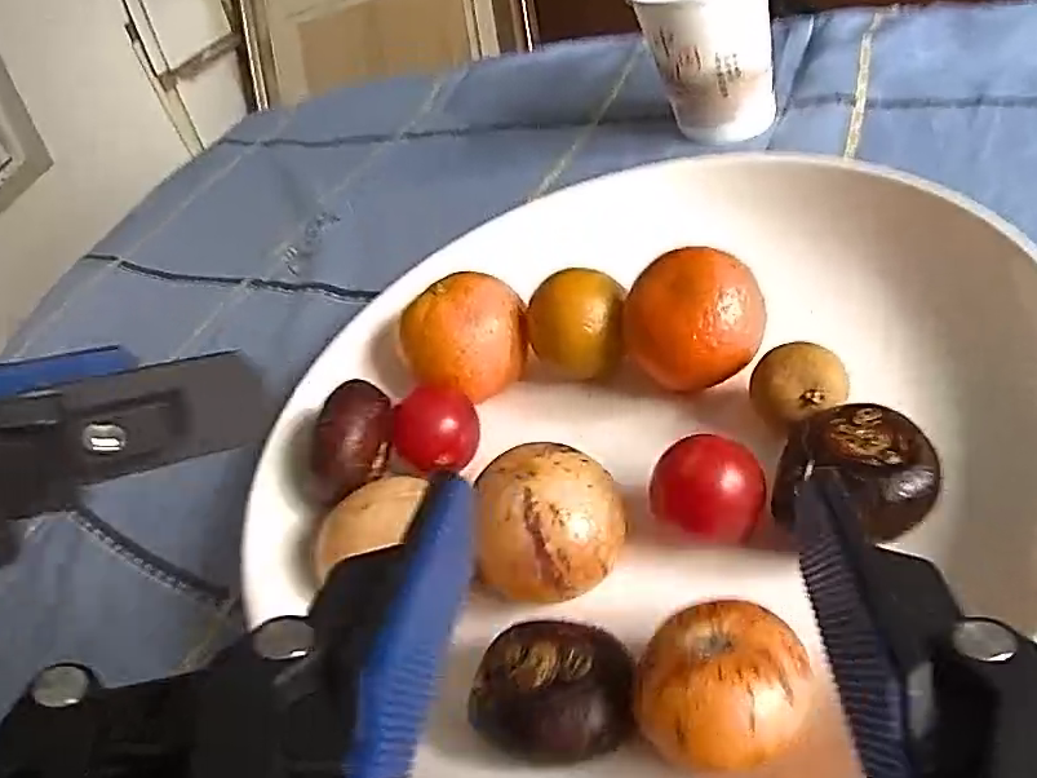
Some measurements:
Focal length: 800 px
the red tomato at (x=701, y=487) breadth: 3.0 centimetres.
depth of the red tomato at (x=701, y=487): 19.9 centimetres.
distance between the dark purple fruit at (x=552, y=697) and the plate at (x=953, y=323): 16.8 centimetres.
